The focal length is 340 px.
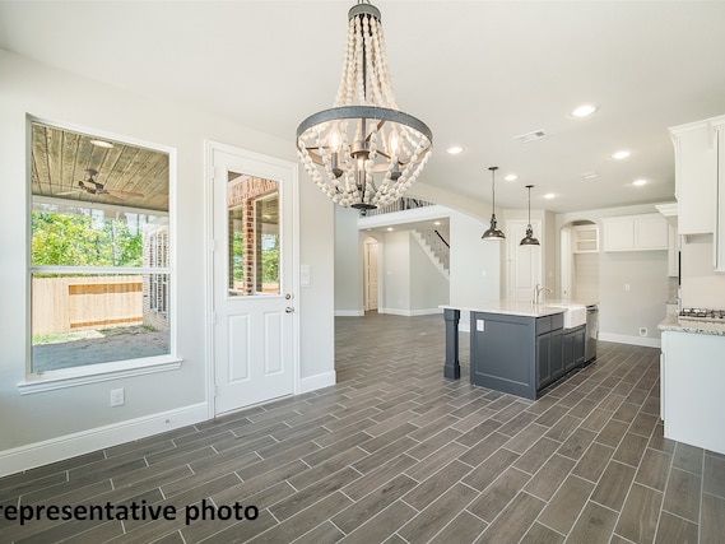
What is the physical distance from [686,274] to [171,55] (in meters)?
5.44

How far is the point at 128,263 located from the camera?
2832 mm

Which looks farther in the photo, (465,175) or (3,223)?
(465,175)

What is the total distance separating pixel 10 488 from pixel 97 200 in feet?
6.43

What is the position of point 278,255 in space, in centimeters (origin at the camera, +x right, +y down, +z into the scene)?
(-88, -17, 365)

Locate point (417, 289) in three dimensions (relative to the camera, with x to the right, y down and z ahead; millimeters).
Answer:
(1713, 551, 10480)

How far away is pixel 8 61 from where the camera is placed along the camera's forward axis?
7.62 ft

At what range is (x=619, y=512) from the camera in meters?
1.82

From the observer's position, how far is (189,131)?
9.99 feet

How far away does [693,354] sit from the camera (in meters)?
2.50

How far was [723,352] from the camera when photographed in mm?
2368

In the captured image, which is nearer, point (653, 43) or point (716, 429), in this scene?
point (653, 43)

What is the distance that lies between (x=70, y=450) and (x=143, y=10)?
2883mm

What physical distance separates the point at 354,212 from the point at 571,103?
7749mm

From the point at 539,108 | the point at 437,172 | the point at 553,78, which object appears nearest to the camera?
the point at 553,78

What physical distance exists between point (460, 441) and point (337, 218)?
833cm

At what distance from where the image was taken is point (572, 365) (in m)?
4.28

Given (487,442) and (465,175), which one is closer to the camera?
(487,442)

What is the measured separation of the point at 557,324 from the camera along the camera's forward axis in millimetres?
3849

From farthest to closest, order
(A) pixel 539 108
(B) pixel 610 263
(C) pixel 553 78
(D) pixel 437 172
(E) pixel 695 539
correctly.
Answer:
(B) pixel 610 263, (D) pixel 437 172, (A) pixel 539 108, (C) pixel 553 78, (E) pixel 695 539

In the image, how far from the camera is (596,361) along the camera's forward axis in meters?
4.99

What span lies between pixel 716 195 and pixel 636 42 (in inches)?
51.6

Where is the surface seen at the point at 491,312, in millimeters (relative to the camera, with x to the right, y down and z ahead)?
(1439, 454, 3742)
